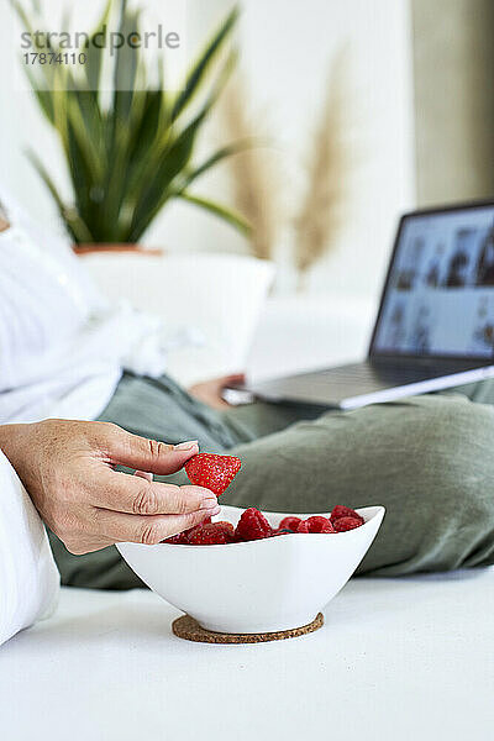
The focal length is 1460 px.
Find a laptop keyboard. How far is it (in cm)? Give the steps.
Position in the image: (385, 373)
Opposite edges: (314, 377), (471, 367)
Span in the image = √((471 - 314)² + (377 - 367)²) = 157 px
Actual span ≈ 17.0 cm
Distance from the camera = focal length × actual span / span in the image = 1460 × 17.0 / 157 = 158.1 cm
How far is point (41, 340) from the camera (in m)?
1.280
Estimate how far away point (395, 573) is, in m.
1.093
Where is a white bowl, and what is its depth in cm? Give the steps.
Position in the image: (253, 573)
Opposite edges: (150, 586), (360, 561)
Span in the image = √((360 - 150)² + (586 - 561)²) = 211 px
Actual span ≈ 13.4 cm
Distance from the camera = focal length × actual span / span in the image = 1460 × 13.4 / 211 = 92.7 cm
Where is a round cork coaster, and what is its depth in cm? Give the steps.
Position in the image: (216, 637)
Opposite edges: (174, 632), (321, 626)
Span in the image = √((321 - 174)² + (632 - 626)²) = 147 px
Actual span ≈ 9.7 cm
Distance from the camera = focal length × actual span / span in the image = 1460 × 9.7 / 147 = 96.3 cm
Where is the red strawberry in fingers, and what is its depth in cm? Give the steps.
Position in the image: (213, 471)
Opposite edges: (185, 469), (237, 472)
Span in the image = √((237 - 185)² + (472 - 469)²) = 52 px
Actual span ≈ 3.3 cm
Distance from the camera = focal length × actual span / span in the image = 1460 × 3.3 / 52 = 92.7 cm
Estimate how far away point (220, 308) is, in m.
1.976
